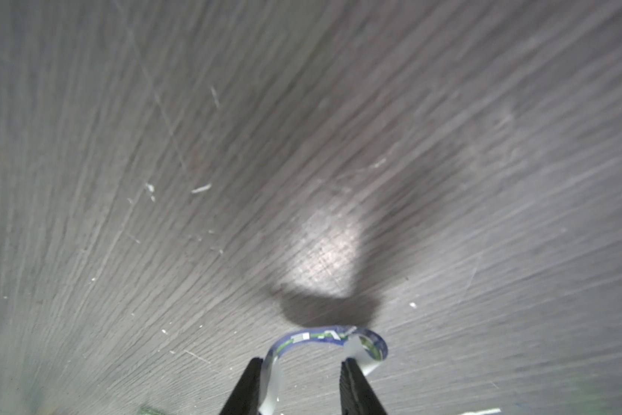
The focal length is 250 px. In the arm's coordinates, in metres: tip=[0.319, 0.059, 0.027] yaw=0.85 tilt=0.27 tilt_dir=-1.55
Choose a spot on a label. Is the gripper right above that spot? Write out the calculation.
Label: at (322, 335)
Spot straight below the gripper: (316, 338)
Offset right in the image ≈ 0.002 m
Offset up in the image ≈ 0.002 m
Image right, in the arm's axes = (cos(yaw), sin(yaw)) = (cos(0.85), sin(0.85)) = (0.660, 0.751)
Image up, in the arm's axes = (-sin(yaw), cos(yaw)) = (-0.751, 0.660)
Move = offset right × image right + offset up × image up = 0.002 × (0.660, 0.751) + 0.002 × (-0.751, 0.660) = (0.000, 0.003) m
New position = tip + move = (0.319, 0.059) + (0.000, 0.003) = (0.319, 0.062) m
Distance to move = √(0.000² + 0.003²) = 0.003 m
Lined up (within 0.02 m)? 0.003 < 0.02, so yes
